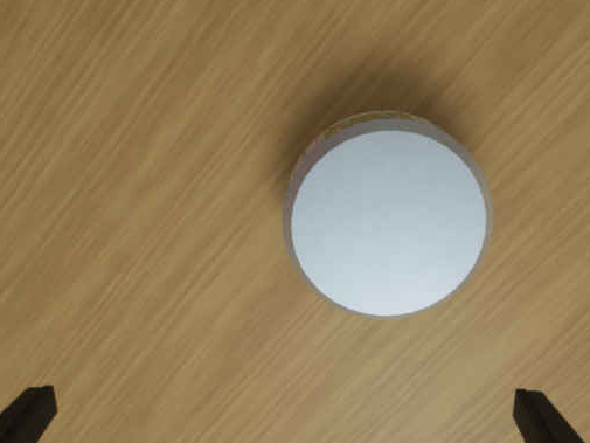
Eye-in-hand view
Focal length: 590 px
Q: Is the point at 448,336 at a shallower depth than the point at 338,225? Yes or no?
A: No
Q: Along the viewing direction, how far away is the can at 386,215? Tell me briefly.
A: I'd estimate 234mm.
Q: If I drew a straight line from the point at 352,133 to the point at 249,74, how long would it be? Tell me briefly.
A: My estimate is 58mm.
